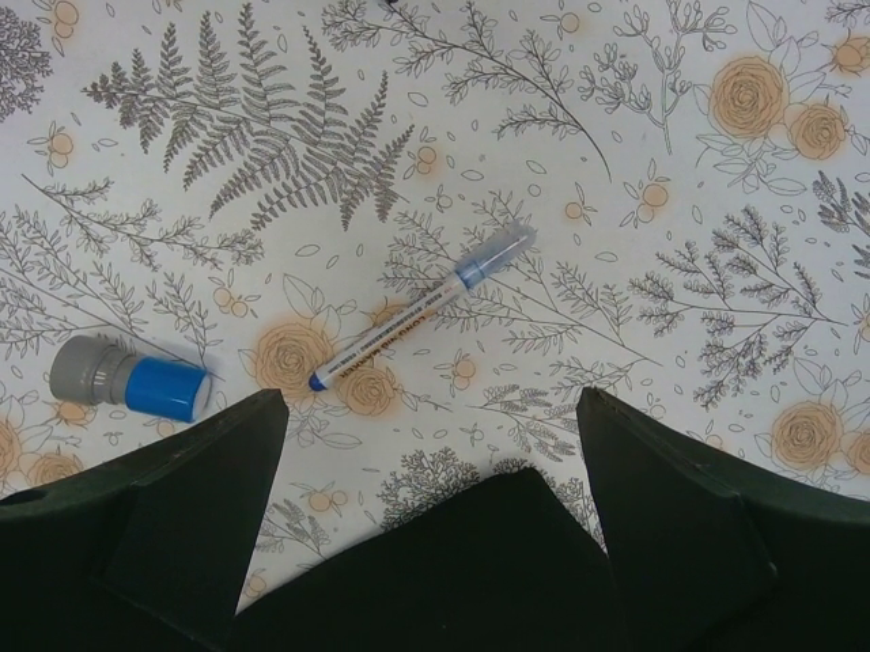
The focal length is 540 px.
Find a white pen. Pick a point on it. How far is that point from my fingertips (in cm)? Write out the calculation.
Where the fingertips would meet: at (430, 400), depth ≈ 14.9 cm
White pen: at (514, 237), depth ≈ 26.4 cm
Forward = object depth - fingertip depth = 26.4 - 14.9 = 11.5 cm
Right of the fingertips ≈ 4.0 cm
Down from the fingertips ≈ -6.6 cm
Distance = √(forward² + right² + down²) = √(11.5² + 4.0² + (-6.6)²) = 13.8 cm
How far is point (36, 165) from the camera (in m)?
0.258
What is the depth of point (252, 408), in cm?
12.5
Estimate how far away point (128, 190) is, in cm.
26.1
